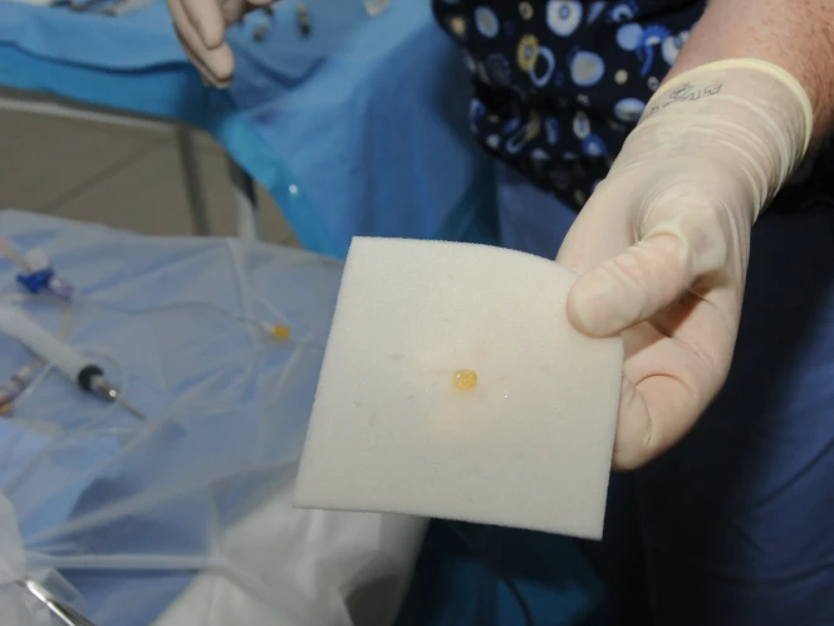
Between the white foam sponge and the point at 29,519, the lens is nearest to the white foam sponge.
A straight line from the point at 716,121 to the white foam sponge @ 455,412 would be sixteen centimetres long.
From the viewpoint of this photo, the point at 716,121 is forty-four centimetres away.
